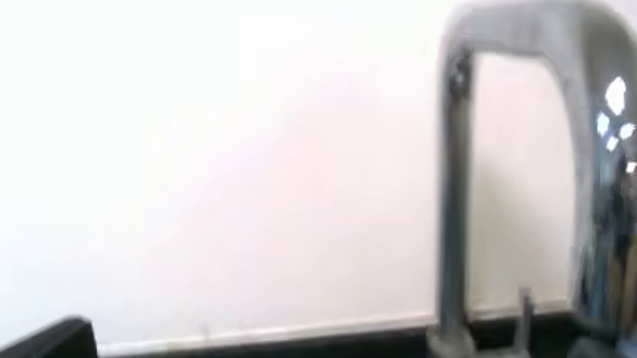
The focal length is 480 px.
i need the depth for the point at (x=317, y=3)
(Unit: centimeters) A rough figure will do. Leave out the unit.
39

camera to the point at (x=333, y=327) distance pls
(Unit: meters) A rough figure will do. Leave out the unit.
0.48

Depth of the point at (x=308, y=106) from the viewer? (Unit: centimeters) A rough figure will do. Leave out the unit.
41

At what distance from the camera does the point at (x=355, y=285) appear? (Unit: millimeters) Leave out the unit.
469

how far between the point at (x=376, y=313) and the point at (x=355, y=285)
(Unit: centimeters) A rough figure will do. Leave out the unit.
4

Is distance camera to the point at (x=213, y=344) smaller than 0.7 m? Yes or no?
Yes.

